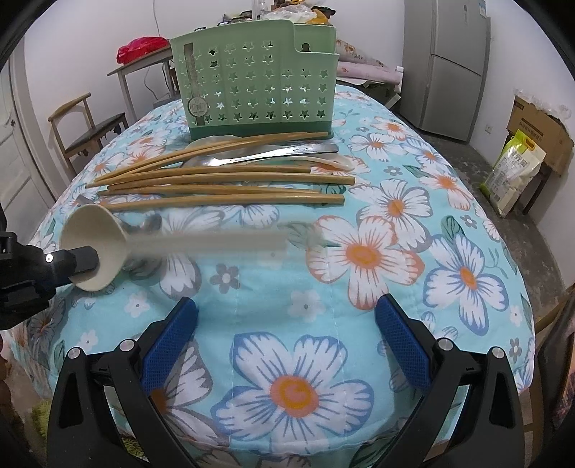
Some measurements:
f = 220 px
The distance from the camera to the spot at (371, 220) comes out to 0.144 m.
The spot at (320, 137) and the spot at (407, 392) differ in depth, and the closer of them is the spot at (407, 392).
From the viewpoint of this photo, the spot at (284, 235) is 0.136 m away.
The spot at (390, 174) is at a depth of 0.182 m.
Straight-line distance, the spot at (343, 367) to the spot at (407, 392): 0.035 m.
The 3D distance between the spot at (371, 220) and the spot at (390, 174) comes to 0.070 m.
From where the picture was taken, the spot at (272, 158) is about 0.196 m away.
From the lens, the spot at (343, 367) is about 0.084 m away.
